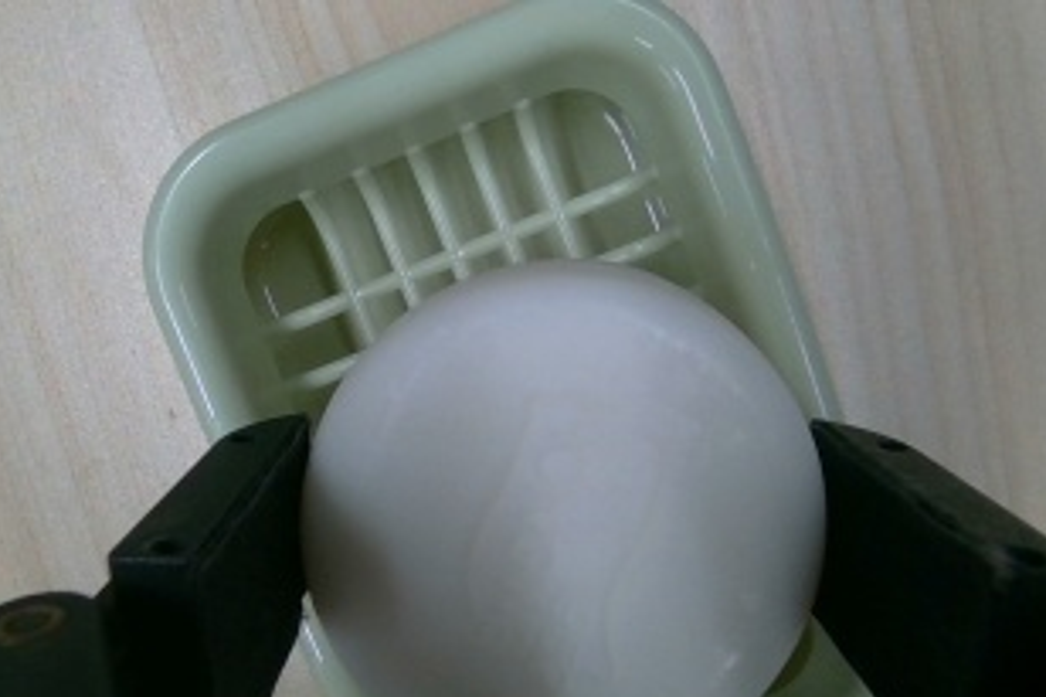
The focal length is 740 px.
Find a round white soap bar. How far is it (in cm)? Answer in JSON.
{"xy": [565, 501], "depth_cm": 7.2}
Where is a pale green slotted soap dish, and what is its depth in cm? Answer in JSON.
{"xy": [534, 141], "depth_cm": 11.8}
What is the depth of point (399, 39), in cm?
13.0
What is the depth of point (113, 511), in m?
0.142
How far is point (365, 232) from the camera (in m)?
0.120
